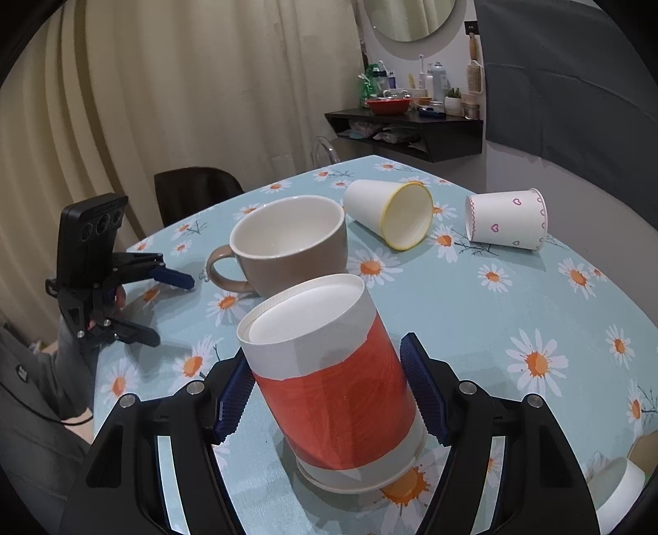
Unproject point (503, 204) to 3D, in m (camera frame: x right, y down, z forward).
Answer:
(0.186, -0.074, 0.215)

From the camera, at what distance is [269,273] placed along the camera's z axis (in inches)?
7.16

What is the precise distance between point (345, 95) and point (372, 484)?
135.6cm

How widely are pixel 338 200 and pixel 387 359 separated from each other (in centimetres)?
32.4

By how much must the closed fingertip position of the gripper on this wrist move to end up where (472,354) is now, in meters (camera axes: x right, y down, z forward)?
(0.108, 0.024, 0.033)

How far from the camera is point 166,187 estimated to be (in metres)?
0.603

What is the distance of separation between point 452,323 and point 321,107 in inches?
47.15

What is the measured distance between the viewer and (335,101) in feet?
3.382

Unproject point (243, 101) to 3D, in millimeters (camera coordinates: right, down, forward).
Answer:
(-381, -771, 901)

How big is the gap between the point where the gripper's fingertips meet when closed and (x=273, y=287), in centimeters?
8.2

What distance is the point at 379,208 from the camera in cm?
23.7

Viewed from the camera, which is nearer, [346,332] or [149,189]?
[346,332]

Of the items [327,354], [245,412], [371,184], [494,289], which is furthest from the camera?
[371,184]

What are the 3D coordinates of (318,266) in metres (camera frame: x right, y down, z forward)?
(-0.007, -0.006, 0.184)

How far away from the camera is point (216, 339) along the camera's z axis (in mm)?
208

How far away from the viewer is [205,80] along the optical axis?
0.772 meters

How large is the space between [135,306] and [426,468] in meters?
0.350

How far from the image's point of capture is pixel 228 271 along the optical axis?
283 mm

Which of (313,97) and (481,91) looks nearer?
(481,91)

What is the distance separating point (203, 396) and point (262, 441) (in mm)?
98

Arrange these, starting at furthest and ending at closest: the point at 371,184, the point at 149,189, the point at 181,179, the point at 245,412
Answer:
1. the point at 149,189
2. the point at 181,179
3. the point at 371,184
4. the point at 245,412

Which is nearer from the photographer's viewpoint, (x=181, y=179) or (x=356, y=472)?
(x=356, y=472)

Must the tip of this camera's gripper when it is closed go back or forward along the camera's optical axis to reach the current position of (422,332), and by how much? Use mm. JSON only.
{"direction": "forward", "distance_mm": 58}

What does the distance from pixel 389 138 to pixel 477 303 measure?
848 millimetres

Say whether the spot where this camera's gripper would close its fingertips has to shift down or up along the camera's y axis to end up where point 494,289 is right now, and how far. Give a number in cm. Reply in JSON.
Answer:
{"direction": "up", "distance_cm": 2.2}

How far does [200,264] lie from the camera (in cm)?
30.3

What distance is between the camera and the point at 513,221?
209 millimetres
